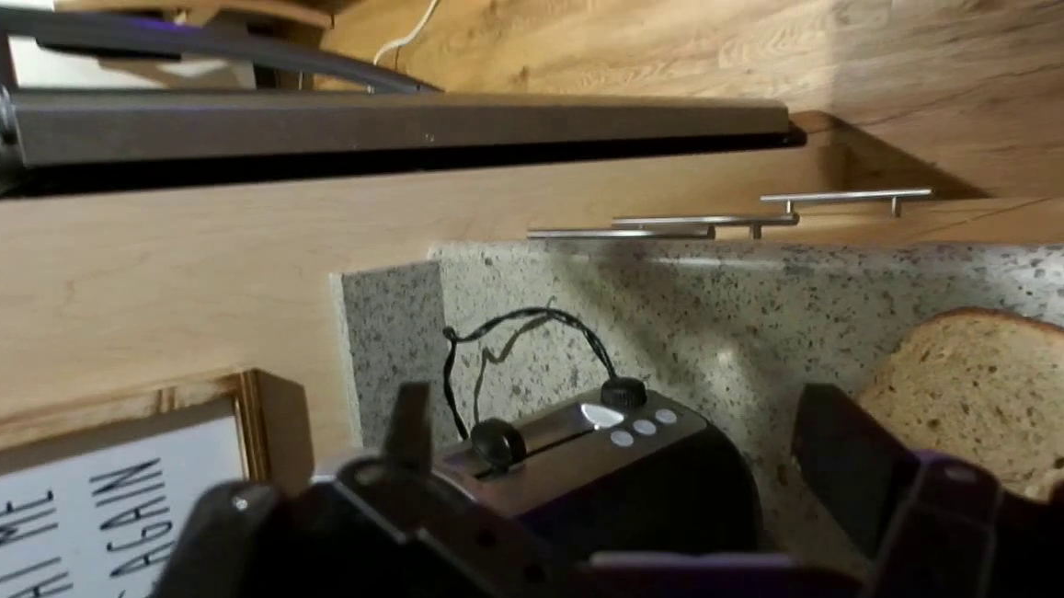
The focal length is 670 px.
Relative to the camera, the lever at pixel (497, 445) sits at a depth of 35.9 cm.
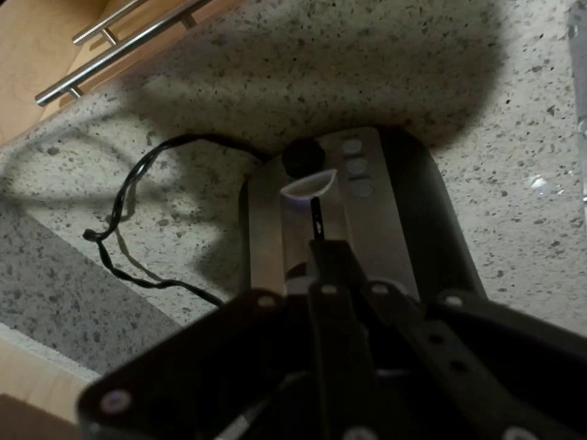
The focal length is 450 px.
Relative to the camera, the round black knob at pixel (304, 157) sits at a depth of 29.7 cm.
